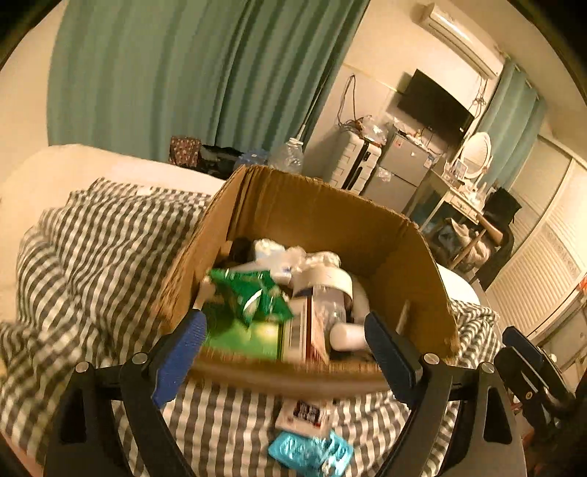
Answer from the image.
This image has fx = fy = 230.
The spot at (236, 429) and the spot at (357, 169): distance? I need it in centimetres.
I get 164.4 cm.
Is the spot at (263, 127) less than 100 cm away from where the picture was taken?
No.
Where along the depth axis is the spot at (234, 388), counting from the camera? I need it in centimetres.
Somewhere near 22.5 cm.
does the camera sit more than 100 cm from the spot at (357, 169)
Yes.
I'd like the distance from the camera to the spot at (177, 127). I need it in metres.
Close to 1.337 m.
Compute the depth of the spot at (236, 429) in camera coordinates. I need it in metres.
Maybe 0.184 m.
